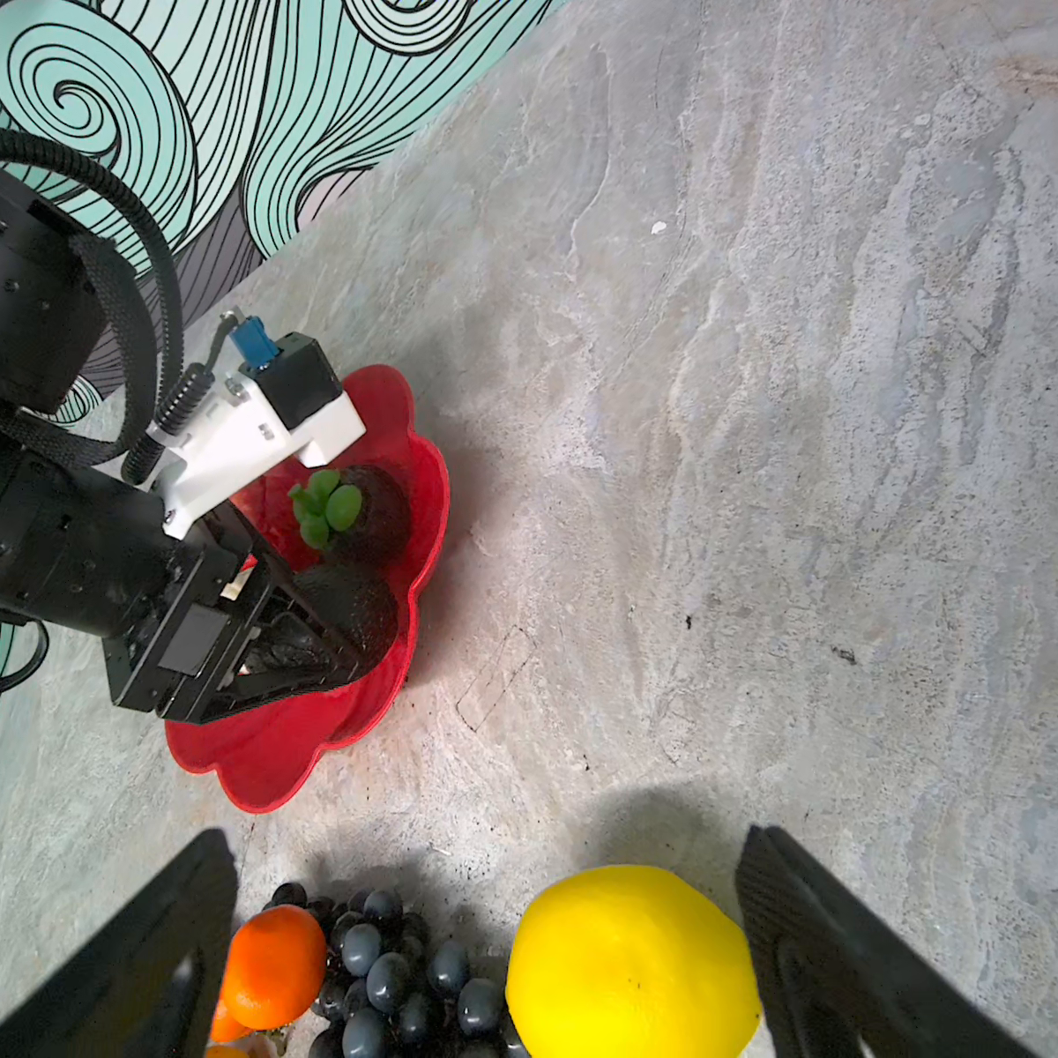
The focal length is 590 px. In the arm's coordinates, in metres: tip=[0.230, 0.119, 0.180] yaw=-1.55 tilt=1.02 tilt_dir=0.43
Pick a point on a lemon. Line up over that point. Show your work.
Lemon: pixel (628, 967)
Going straight down, the gripper lands at: (733, 831)
Gap right in the image ≈ -0.025 m
Gap up in the image ≈ -0.034 m
Image right, in the arm's axes = (cos(yaw), sin(yaw)) = (cos(-1.55), sin(-1.55)) = (0.021, -1.000)
Image up, in the arm's axes = (-sin(yaw), cos(yaw)) = (1.000, 0.021)
Move = gap right × image right + gap up × image up = -0.025 × (0.021, -1.000) + (-0.034) × (1.000, 0.021) = (-0.035, 0.024) m
Goal = tip + move = (0.230, 0.119) + (-0.035, 0.024) = (0.195, 0.143) m
Length of the move = √((-0.035)² + 0.024²) = 0.042 m
Lined up already (within 0.02 m)? 0.042 ≥ 0.02, so no
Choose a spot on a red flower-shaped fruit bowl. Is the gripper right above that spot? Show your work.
Red flower-shaped fruit bowl: pixel (263, 747)
Going straight down, the gripper lands at: (733, 831)
Gap right in the image ≈ -0.249 m
Gap up in the image ≈ 0.041 m
Image right, in the arm's axes = (cos(yaw), sin(yaw)) = (cos(-1.55), sin(-1.55)) = (0.021, -1.000)
Image up, in the arm's axes = (-sin(yaw), cos(yaw)) = (1.000, 0.021)
Move = gap right × image right + gap up × image up = -0.249 × (0.021, -1.000) + 0.041 × (1.000, 0.021) = (0.036, 0.250) m
Goal = tip + move = (0.230, 0.119) + (0.036, 0.250) = (0.266, 0.369) m
Length of the move = √(0.036² + 0.250²) = 0.253 m
Lined up (within 0.02 m)? 0.253 ≥ 0.02, so no
